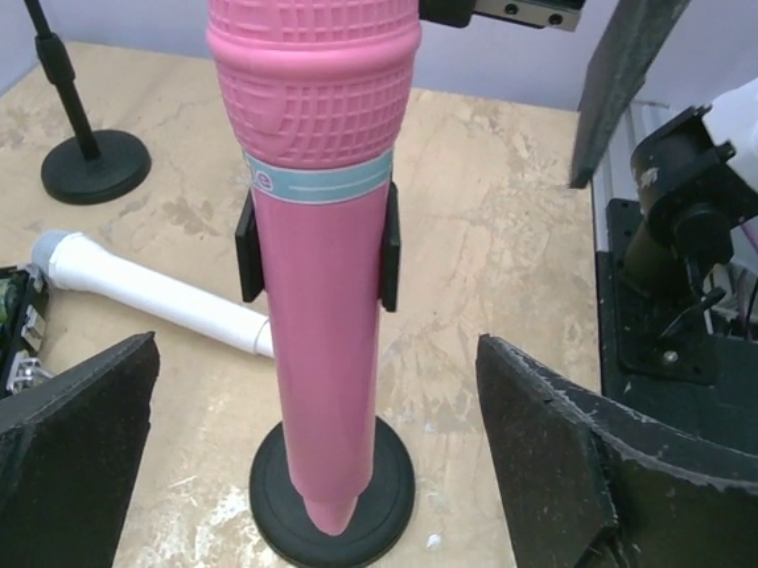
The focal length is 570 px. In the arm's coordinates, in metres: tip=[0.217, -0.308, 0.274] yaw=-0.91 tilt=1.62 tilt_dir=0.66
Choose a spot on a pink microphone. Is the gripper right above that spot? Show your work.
Pink microphone: at (312, 33)
Where the gripper would land: (320, 388)
Gap right in the picture: about 0.004 m
Gap up in the picture: about 0.011 m
Picture right, in the arm's axes = (cos(yaw), sin(yaw)) = (cos(-0.91), sin(-0.91)) = (0.614, -0.790)
Picture up, in the arm's axes = (-sin(yaw), cos(yaw)) = (0.790, 0.614)
Move = gap right * picture right + gap up * picture up = 0.004 * (0.614, -0.790) + 0.011 * (0.790, 0.614) = (0.011, 0.004) m
Target = tip + move = (0.217, -0.308) + (0.011, 0.004) = (0.228, -0.304) m
Length of the move = sqrt(0.011^2 + 0.004^2) = 0.012 m
Lined up (within 0.02 m)? 0.012 < 0.02, so yes
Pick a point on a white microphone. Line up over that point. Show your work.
White microphone: at (79, 267)
Where the gripper would land: (320, 388)
Gap right in the picture: about -0.210 m
Gap up in the picture: about 0.230 m
Picture right, in the arm's axes = (cos(yaw), sin(yaw)) = (cos(-0.91), sin(-0.91)) = (0.614, -0.790)
Picture up, in the arm's axes = (-sin(yaw), cos(yaw)) = (0.790, 0.614)
Move = gap right * picture right + gap up * picture up = -0.210 * (0.614, -0.790) + 0.230 * (0.790, 0.614) = (0.053, 0.307) m
Target = tip + move = (0.217, -0.308) + (0.053, 0.307) = (0.270, -0.001) m
Length of the move = sqrt(0.053^2 + 0.307^2) = 0.312 m
Lined up to begin with (within 0.02 m)? 0.312 >= 0.02, so no
